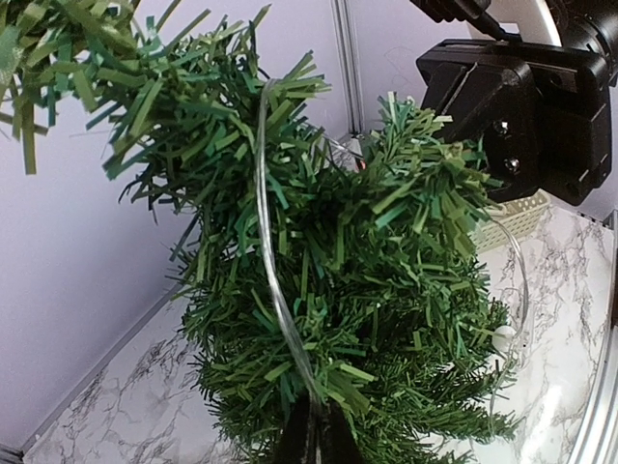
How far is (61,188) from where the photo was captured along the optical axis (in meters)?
0.379

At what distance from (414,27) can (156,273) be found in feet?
2.472

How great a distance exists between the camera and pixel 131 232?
50.9 centimetres

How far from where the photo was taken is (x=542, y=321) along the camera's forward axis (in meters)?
0.419

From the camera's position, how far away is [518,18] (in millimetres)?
96

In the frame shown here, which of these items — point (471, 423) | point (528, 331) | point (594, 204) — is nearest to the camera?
point (471, 423)

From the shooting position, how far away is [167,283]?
61.3cm

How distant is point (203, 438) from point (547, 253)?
2.152ft

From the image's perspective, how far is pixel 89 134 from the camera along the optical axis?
385mm

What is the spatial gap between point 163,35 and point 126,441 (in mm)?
652

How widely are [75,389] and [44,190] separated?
0.394 metres

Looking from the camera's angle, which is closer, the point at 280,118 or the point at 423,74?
the point at 280,118

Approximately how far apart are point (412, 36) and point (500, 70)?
0.661 metres

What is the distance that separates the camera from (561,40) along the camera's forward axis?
105 mm

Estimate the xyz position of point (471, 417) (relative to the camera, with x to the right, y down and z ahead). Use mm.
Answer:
(113, 128, 191)

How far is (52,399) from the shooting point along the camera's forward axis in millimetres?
445

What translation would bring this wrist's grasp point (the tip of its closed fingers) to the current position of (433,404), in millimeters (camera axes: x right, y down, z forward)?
(87, 70, 117)

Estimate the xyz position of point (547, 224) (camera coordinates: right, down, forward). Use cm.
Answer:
(46.7, -2.7, 53.9)

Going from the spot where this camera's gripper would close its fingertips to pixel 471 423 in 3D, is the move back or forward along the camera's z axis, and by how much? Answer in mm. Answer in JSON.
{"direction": "forward", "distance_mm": 94}

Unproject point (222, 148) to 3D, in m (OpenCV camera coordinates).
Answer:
(-0.020, -0.020, 0.068)

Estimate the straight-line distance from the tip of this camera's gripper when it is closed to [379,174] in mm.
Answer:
72

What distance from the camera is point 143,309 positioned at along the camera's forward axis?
1.909 feet

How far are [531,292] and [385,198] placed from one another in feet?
1.718

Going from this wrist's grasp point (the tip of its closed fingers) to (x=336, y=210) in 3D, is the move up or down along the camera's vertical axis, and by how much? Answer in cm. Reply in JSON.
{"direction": "up", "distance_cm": 6.0}

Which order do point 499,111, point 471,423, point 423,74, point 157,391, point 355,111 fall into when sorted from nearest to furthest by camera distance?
point 499,111 < point 423,74 < point 471,423 < point 157,391 < point 355,111

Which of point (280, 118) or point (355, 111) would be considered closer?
point (280, 118)

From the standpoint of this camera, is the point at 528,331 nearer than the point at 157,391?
Yes
